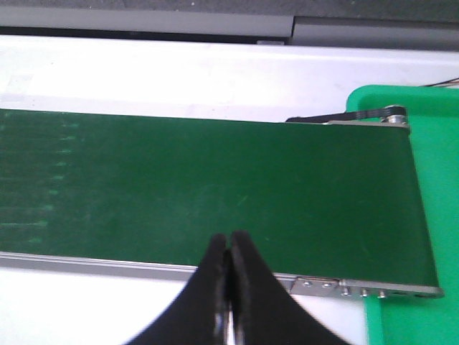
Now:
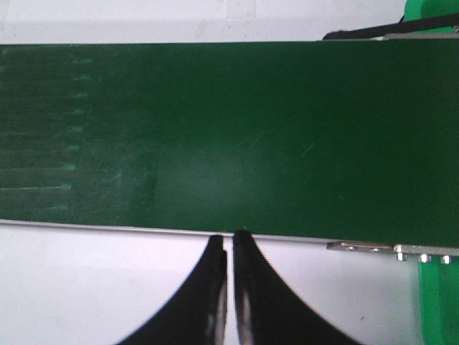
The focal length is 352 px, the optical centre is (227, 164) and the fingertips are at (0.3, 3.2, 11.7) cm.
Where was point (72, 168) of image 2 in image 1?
[49, 208]
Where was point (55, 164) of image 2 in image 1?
[36, 205]
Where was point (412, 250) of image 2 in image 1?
[353, 284]
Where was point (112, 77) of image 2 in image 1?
[93, 139]
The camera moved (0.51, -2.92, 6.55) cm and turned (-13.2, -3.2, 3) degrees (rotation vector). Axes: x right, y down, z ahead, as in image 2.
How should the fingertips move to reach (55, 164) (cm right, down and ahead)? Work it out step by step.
Same point in image 1: (36, 205)
Lens distortion: small
Corrected for the turn = (36, 205) rotated by (13.2, 3.2, -3) degrees = (62, 133)
Shift in y = 133 − 164 = -31 px
Pixels from centre = 133 − 164 = -31 px
Depth = (focal length × move down − pixels from centre × move ahead) / shift = (352 × (-2.92) − (-31) × 6.55) / (-31) = (-1027.84 − (-203.05)) / (-31) = -824.79 / (-31) = 26.6 cm
Right of the camera = (x − centre x) × depth / focal length = (55 − 227) × 26.6 / 352 = -13.0 cm
Down from the camera = (y − centre y) × depth / focal length = (164 − 164) × 26.6 / 352 = 0.0 cm
Offset = (right, down, depth) − fingertips = (-13.0, 0.0, 26.6) − (0.3, 3.2, 11.7) = (-13.3, -3.2, 14.9) cm
Between the fingers? no
